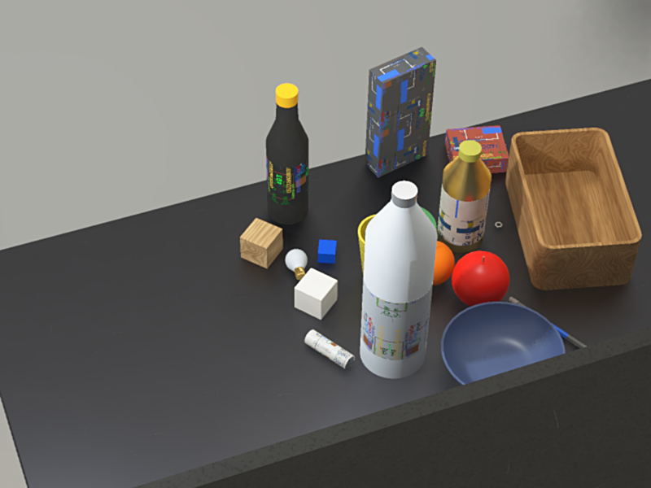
Question: the depth at the bowl at <496, 341>?
(A) 0.57 m
(B) 1.07 m
(C) 3.81 m
(D) 2.02 m
Answer: D

Question: Distance of the block at <326, 251> from the lens?
(A) 2.10 m
(B) 1.07 m
(C) 0.28 m
(D) 0.55 m
Answer: A

Question: Need depth of the surface at <618, 128> from the camera.
(A) 1.17 m
(B) 2.31 m
Answer: B

Question: Say the depth of the surface at <87, 462>.
(A) 0.51 m
(B) 0.27 m
(C) 0.98 m
(D) 1.88 m
Answer: D

